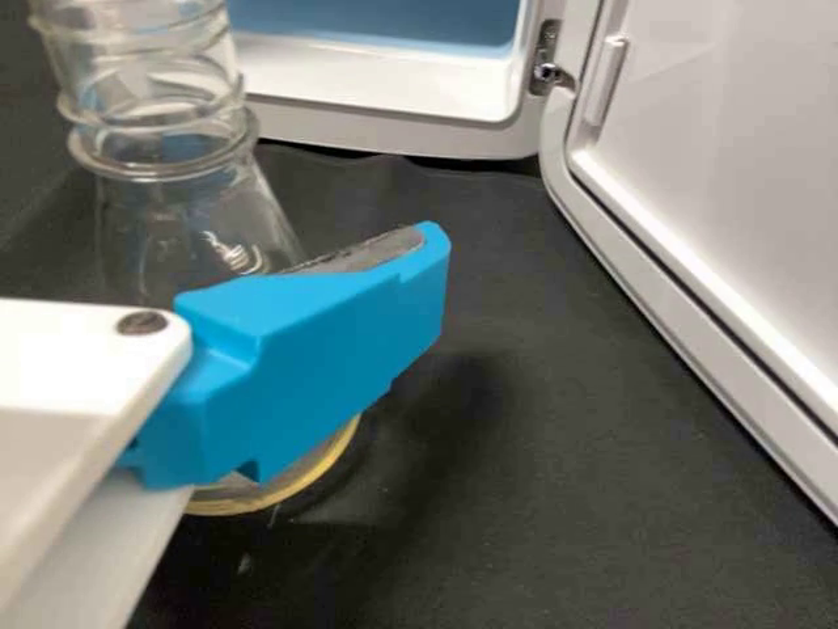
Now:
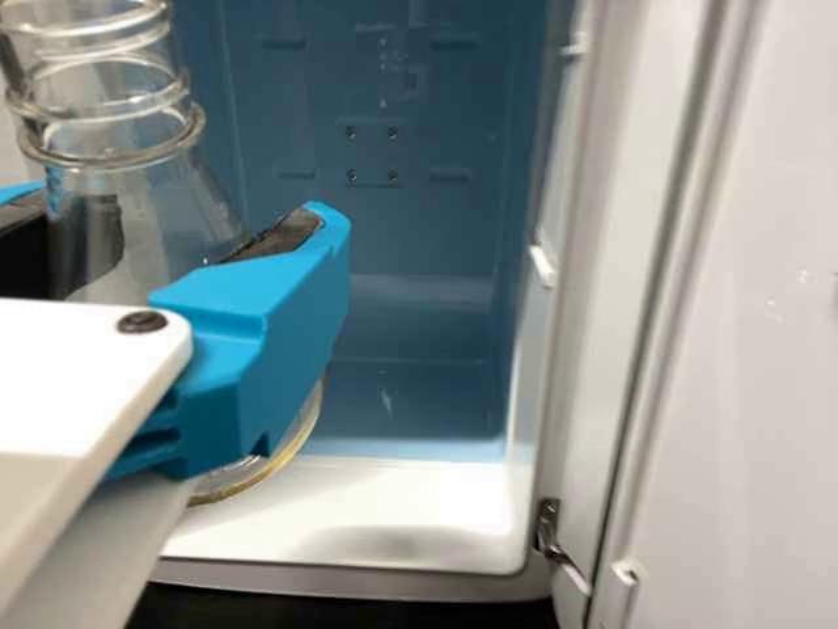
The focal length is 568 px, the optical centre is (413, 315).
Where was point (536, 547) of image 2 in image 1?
[531, 87]
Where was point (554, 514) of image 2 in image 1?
[553, 40]
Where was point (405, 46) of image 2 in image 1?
out of view
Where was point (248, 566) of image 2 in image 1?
[250, 104]
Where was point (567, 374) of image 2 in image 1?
out of view
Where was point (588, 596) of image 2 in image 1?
[574, 99]
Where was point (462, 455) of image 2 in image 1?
[470, 55]
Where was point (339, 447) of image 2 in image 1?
[344, 40]
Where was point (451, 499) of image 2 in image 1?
[452, 80]
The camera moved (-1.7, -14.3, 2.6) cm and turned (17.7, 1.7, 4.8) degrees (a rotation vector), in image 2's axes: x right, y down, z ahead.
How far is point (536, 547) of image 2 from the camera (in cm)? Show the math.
In image 1: (531, 87)
Lens distortion: small
Without the rotation = (531, 87) rotated by (-17.7, -1.7, -4.8) degrees = (495, 267)
Disparity in y = 267 − 547 = -280 px
Pixels from centre = 267 − 315 = -48 px
Depth = (focal length × move down − pixels from centre × move ahead) ÷ disparity = (568 × (-14.3) − (-48) × 2.6) ÷ (-280) = (-8122.4 − (-124.8)) ÷ (-280) = -7997.6 ÷ (-280) = 28.6 cm
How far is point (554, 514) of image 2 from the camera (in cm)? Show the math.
In image 1: (553, 40)
Lens distortion: small
Without the rotation = (553, 40) rotated by (-17.7, -1.7, -4.8) degrees = (509, 226)
Disparity in y = 226 − 514 = -288 px
Pixels from centre = 226 − 315 = -89 px
Depth = (focal length × move down − pixels from centre × move ahead) ÷ disparity = (568 × (-14.3) − (-89) × 2.6) ÷ (-288) = (-8122.4 − (-231.4)) ÷ (-288) = -7891 ÷ (-288) = 27.4 cm
